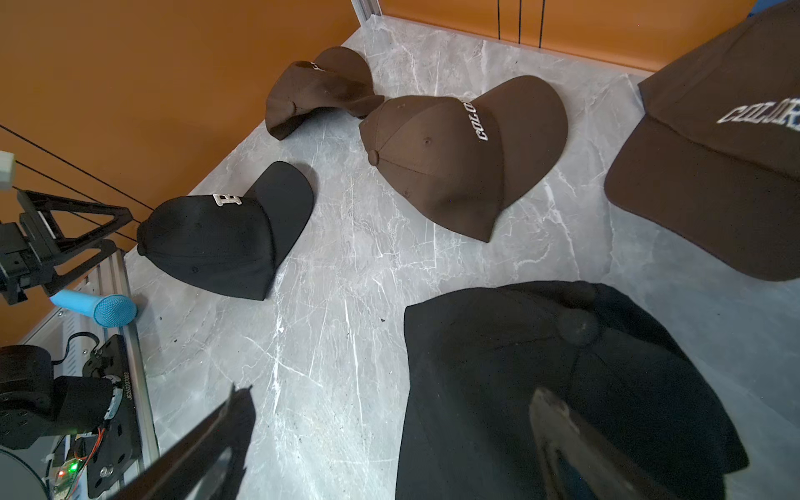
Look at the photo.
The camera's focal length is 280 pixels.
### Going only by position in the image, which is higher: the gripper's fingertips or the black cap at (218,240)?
The black cap at (218,240).

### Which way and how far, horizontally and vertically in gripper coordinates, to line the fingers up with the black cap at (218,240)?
Left: 24.9 centimeters, then down: 8.5 centimeters.

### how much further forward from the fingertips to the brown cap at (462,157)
Approximately 22.6 centimeters.

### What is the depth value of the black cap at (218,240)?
Approximately 39.8 centimeters.

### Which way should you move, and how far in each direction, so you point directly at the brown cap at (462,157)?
Right: 6.9 centimeters, then up: 3.5 centimeters.

